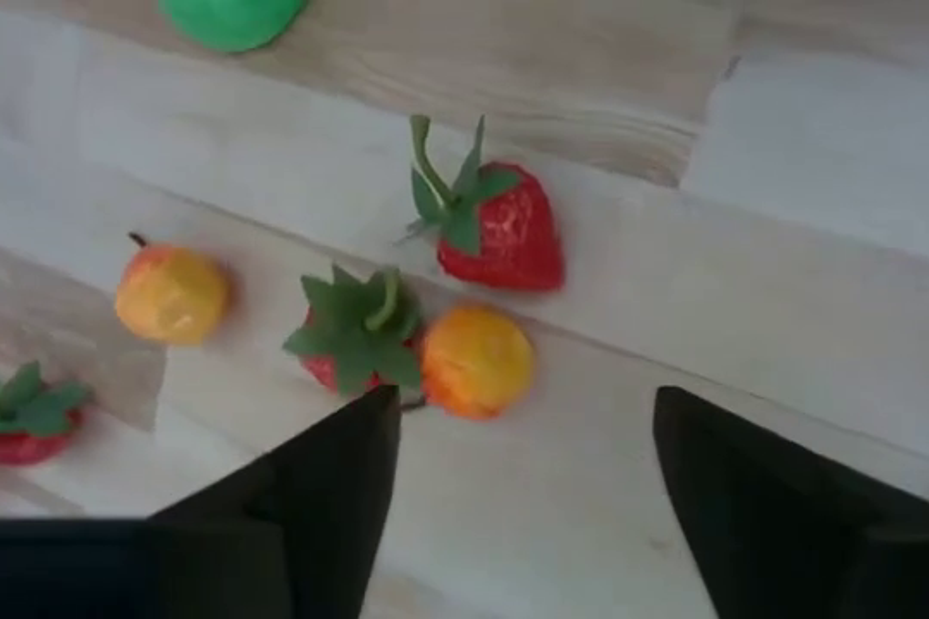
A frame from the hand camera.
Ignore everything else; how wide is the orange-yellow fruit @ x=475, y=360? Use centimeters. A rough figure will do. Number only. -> 3
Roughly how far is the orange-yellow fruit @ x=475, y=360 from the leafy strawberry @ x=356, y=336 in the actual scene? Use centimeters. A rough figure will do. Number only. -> 3
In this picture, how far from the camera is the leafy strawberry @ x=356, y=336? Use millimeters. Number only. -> 144
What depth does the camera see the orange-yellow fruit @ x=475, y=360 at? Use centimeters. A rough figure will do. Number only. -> 14
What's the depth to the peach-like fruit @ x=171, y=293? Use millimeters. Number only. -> 164
